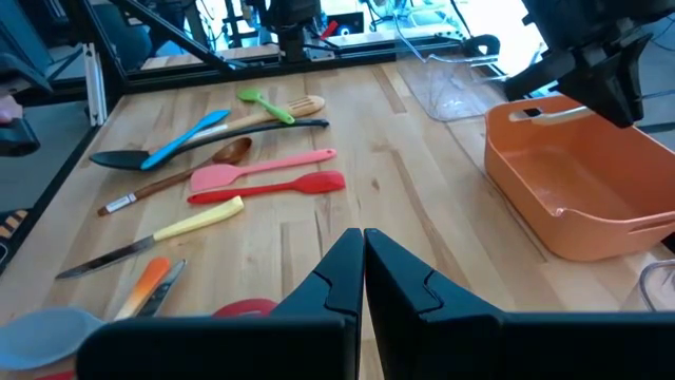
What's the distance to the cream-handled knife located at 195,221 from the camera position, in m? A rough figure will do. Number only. 0.42
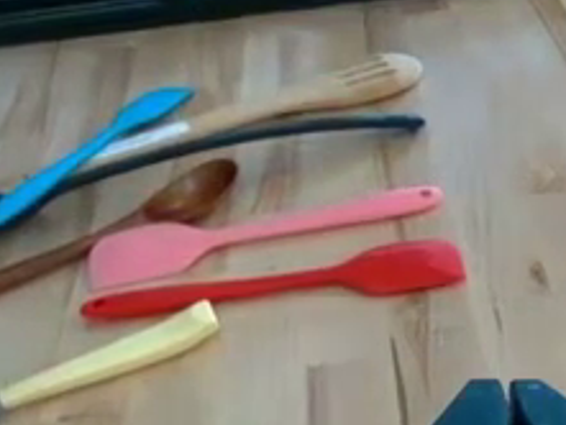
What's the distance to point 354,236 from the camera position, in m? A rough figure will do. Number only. 0.49
